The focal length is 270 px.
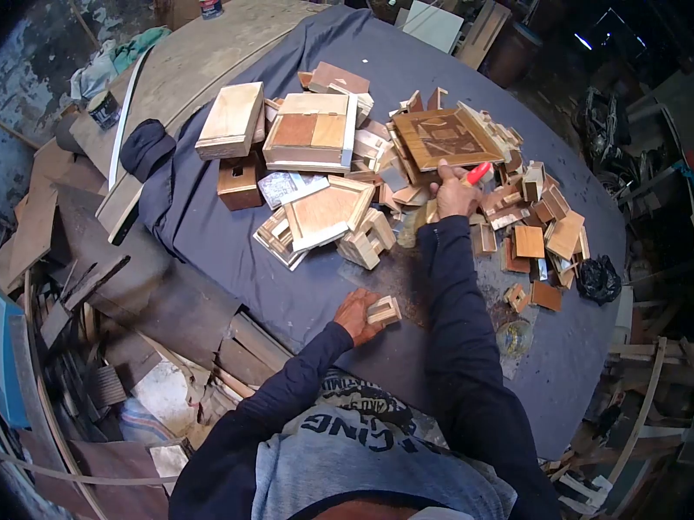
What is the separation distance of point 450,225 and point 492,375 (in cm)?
21.1

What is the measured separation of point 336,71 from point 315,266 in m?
0.563

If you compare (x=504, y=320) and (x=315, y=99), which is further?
(x=504, y=320)

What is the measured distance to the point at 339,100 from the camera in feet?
1.743

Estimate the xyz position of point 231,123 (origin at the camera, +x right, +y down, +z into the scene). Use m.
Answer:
(-0.225, -0.265, 0.432)

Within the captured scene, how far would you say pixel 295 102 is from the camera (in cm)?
52.3

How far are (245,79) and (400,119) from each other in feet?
1.668

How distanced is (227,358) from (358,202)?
0.969 m

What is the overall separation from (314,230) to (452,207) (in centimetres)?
24.9

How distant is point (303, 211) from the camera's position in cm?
51.8

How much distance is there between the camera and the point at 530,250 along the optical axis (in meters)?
0.555

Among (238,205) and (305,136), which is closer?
(305,136)

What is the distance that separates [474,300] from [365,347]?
0.299 meters

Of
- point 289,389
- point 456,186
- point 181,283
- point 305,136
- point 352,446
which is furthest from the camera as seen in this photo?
point 181,283

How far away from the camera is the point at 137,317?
818mm

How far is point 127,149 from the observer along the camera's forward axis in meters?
0.506

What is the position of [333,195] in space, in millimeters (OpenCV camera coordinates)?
(-27, -126, 515)

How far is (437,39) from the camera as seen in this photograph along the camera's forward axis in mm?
1361

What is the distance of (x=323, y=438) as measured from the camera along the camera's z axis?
9.33 inches

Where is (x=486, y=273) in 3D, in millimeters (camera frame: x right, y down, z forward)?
(364, 36, 631)

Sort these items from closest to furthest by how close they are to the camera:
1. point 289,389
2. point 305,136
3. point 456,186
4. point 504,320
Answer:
point 456,186 < point 289,389 < point 305,136 < point 504,320

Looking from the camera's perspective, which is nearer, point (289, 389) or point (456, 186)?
point (456, 186)

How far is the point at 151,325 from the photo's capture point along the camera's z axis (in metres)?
0.848
